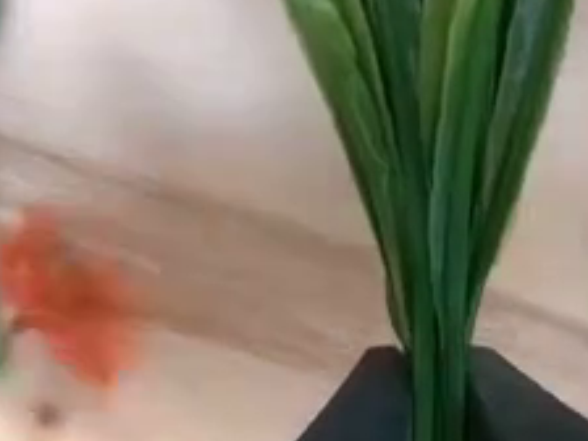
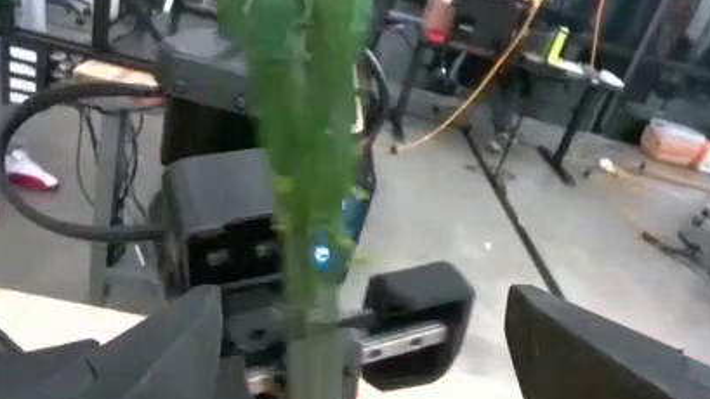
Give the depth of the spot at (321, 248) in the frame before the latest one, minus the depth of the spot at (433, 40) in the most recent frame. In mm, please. -3529
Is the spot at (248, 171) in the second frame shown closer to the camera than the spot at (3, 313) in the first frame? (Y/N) N
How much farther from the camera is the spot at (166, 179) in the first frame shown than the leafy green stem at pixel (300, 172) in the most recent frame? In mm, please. 38
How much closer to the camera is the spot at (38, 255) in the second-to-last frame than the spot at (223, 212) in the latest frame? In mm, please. 30
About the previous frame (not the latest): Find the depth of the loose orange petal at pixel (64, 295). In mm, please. 159
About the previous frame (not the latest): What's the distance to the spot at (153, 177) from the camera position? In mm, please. 154
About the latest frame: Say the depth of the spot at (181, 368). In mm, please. 80
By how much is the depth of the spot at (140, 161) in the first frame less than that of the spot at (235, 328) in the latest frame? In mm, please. 55
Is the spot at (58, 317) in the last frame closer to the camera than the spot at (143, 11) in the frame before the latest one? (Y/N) N
